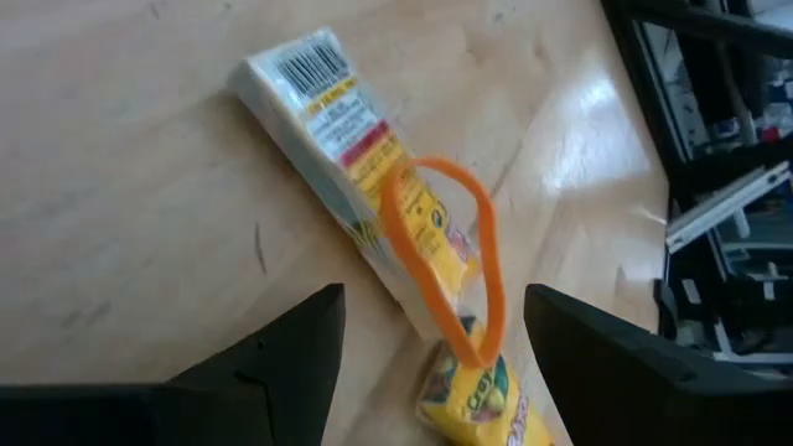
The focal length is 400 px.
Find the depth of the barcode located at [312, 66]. 10.2 centimeters
